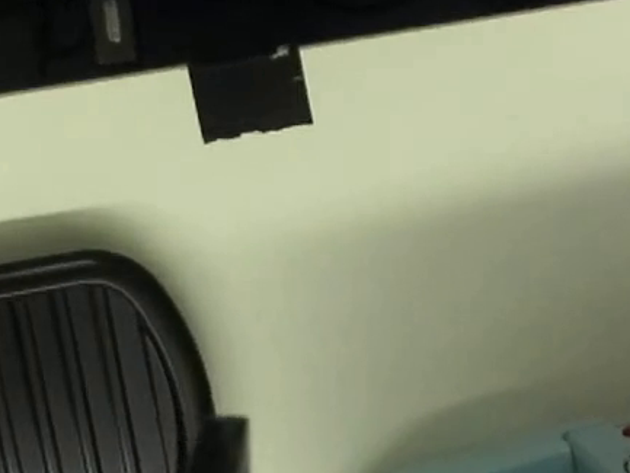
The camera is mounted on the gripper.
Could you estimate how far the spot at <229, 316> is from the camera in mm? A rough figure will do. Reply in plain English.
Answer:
The range from the camera to the spot at <229, 316> is 503 mm.
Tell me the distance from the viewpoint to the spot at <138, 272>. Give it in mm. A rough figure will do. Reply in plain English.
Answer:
Along the camera's viewing axis, the spot at <138, 272> is 481 mm out.
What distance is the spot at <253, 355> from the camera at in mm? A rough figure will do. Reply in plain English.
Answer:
The spot at <253, 355> sits 507 mm from the camera.
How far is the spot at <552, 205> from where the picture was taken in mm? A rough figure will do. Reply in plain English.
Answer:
The camera sees the spot at <552, 205> at a depth of 516 mm.
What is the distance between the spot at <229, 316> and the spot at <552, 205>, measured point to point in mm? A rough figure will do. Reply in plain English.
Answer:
The estimated distance from the spot at <552, 205> to the spot at <229, 316> is 164 mm.
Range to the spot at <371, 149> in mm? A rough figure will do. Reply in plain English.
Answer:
The z-distance from the camera to the spot at <371, 149> is 501 mm.
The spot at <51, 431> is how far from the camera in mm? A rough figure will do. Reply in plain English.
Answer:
The camera sees the spot at <51, 431> at a depth of 495 mm.
